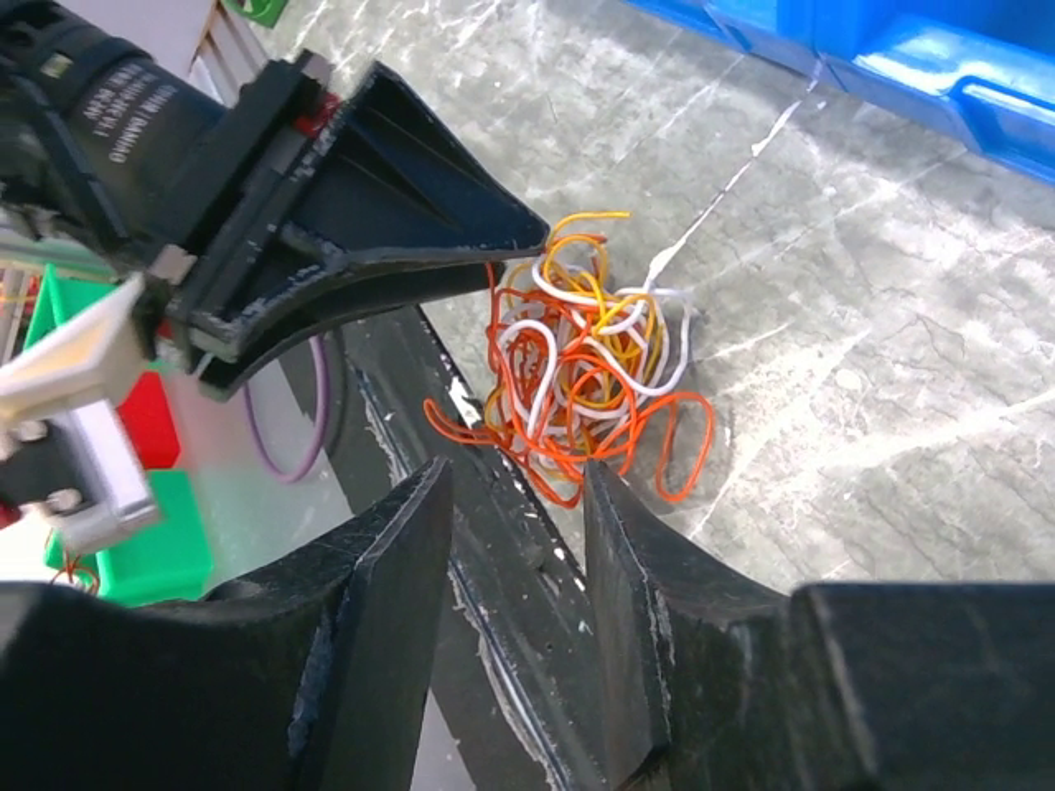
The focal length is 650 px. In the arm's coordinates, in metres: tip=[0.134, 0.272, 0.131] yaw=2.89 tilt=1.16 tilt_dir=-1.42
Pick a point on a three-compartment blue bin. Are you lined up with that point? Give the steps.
Three-compartment blue bin: at (965, 66)
Going straight down, the gripper lands at: (749, 473)
Gap right in the image ~ 0.085 m
Gap up in the image ~ 0.093 m
Image right, in the arm's axes = (cos(yaw), sin(yaw)) = (cos(2.89), sin(2.89)) = (-0.969, 0.249)
Image up, in the arm's axes = (-sin(yaw), cos(yaw)) = (-0.249, -0.969)
Move = gap right * image right + gap up * image up = 0.085 * (-0.969, 0.249) + 0.093 * (-0.249, -0.969) = (-0.106, -0.069) m
Goal = tip + move = (0.134, 0.272) + (-0.106, -0.069) = (0.028, 0.203) m
Distance to move = sqrt((-0.106)**2 + (-0.069)**2) = 0.126 m
Lined up (within 0.02 m)? 0.126 >= 0.02, so no
